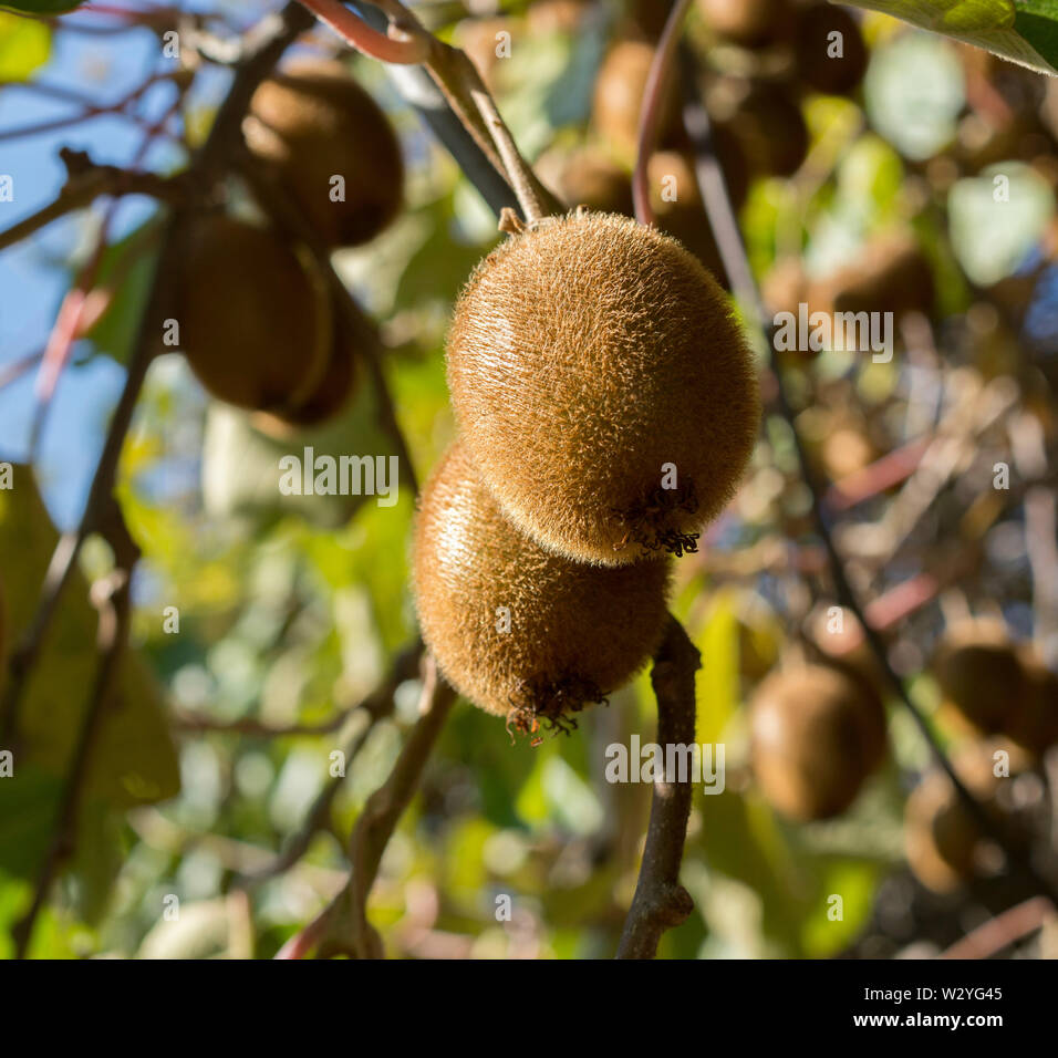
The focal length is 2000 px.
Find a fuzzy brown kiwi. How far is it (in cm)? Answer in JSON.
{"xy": [603, 386], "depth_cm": 34.1}
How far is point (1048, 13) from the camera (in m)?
0.372
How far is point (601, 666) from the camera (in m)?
0.367
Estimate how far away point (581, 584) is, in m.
0.365
